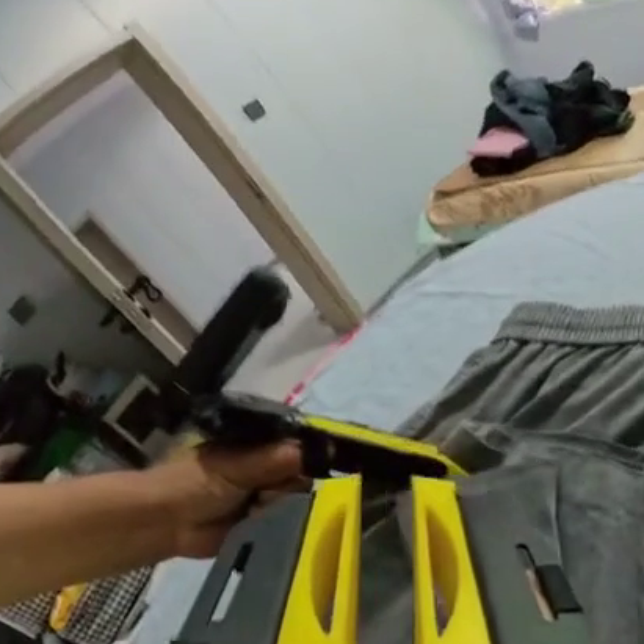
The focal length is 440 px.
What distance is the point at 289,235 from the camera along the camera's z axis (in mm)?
2234

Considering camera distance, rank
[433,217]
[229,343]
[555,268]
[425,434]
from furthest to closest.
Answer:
1. [433,217]
2. [555,268]
3. [425,434]
4. [229,343]

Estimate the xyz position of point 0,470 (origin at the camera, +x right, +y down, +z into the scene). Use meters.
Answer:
(-1.081, 0.371, 1.210)

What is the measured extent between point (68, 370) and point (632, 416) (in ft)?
5.548

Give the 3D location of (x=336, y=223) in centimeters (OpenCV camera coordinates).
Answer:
(6.3, -50.9, 232.6)

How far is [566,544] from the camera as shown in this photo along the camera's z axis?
0.177m

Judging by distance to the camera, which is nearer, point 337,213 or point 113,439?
point 113,439

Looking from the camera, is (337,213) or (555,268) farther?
(337,213)

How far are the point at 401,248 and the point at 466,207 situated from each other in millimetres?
764

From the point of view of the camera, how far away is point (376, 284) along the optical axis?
2442 mm

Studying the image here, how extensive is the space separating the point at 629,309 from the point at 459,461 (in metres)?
0.180

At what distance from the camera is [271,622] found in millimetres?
65

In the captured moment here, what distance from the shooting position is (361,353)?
52.1cm

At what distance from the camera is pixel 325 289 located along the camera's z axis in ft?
7.775

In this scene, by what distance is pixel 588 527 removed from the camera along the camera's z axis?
0.578 feet

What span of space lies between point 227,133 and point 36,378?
1286 millimetres

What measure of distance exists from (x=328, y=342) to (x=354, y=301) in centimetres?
28.9

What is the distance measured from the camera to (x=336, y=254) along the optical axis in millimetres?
2342

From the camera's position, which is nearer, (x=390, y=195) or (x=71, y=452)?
(x=71, y=452)

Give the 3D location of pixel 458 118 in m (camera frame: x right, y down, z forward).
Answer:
(0.743, -1.276, 2.565)

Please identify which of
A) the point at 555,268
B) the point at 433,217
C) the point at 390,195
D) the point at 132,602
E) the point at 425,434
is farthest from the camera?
the point at 390,195

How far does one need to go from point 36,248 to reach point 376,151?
1.664 metres

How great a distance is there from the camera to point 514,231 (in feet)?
1.834
